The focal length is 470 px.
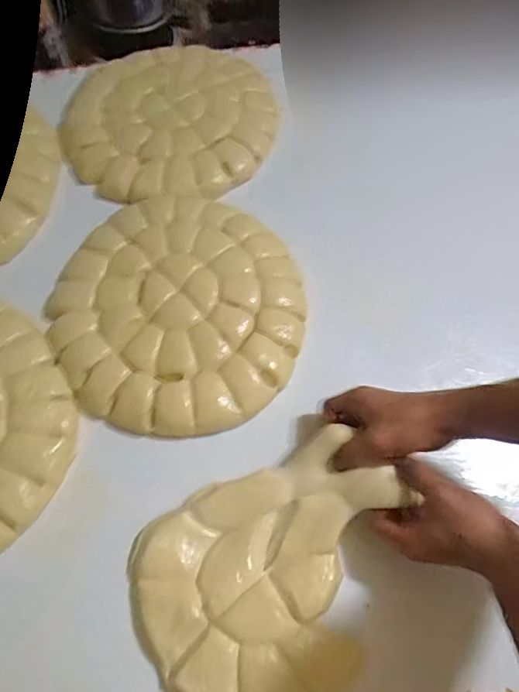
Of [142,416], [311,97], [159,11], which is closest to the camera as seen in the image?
[142,416]

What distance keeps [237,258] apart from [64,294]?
8.86 inches

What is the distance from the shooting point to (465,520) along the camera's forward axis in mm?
410

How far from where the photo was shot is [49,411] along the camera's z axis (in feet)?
1.75

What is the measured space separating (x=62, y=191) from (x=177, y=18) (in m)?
1.10

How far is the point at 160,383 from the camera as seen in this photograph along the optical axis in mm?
541

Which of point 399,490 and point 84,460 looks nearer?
point 399,490

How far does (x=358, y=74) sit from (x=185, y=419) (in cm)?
44.5

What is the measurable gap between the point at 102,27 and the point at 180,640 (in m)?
1.65

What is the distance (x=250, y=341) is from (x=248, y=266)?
105 millimetres

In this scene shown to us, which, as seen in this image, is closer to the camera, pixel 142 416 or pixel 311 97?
pixel 142 416

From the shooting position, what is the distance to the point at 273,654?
0.44 meters

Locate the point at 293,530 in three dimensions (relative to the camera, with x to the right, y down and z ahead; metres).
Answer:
(0.036, 0.192, 0.485)

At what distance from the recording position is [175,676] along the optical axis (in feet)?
1.41

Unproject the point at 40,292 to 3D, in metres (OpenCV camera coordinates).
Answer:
(-0.310, -0.076, 0.661)

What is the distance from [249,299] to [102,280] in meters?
0.19

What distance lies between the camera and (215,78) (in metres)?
0.76

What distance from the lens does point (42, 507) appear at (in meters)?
0.50

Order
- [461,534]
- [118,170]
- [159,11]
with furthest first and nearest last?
[159,11] > [118,170] > [461,534]

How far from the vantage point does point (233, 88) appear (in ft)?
2.44

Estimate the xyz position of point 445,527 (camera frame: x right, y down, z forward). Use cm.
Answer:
(16.3, 16.0, 41.0)

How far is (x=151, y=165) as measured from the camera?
0.68 m

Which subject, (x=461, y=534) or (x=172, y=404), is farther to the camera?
(x=172, y=404)
